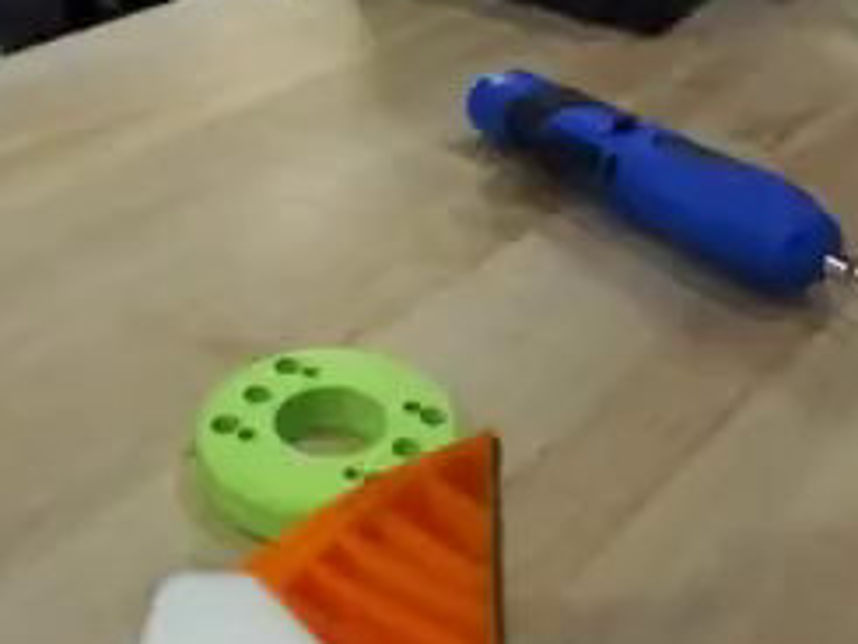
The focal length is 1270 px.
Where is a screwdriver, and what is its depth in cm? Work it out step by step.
Pixel: (653, 173)
Endpoints: (641, 230), (692, 138)
Size in pixels = √((692 − 641)² + (230 − 138)²) = 105 px
Physical size ≈ 4.6 cm
Depth = focal length × physical size / size in pixels = 1270 × 4.6 / 105 = 55.6 cm
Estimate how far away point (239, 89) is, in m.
0.682
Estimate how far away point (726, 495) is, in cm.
44.8
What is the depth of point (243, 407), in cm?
43.2
